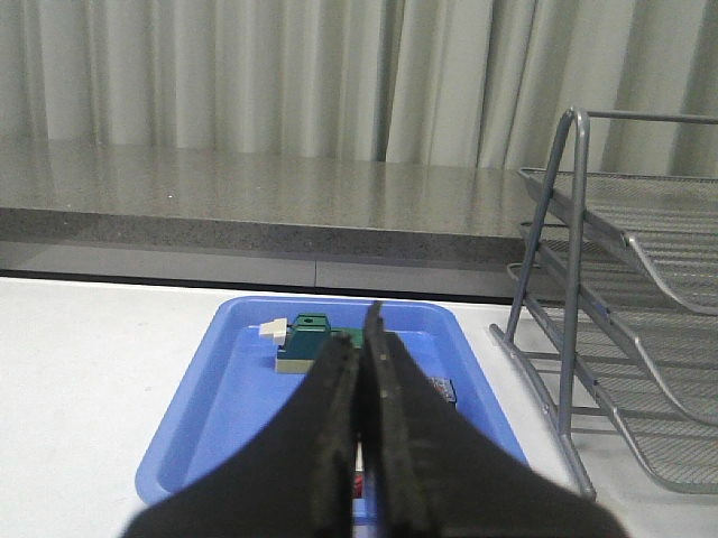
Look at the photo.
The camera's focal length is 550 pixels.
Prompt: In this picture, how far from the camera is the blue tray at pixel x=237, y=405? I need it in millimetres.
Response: 481

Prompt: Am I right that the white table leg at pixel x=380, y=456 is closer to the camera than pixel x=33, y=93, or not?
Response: no white table leg in this image

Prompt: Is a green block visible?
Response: yes

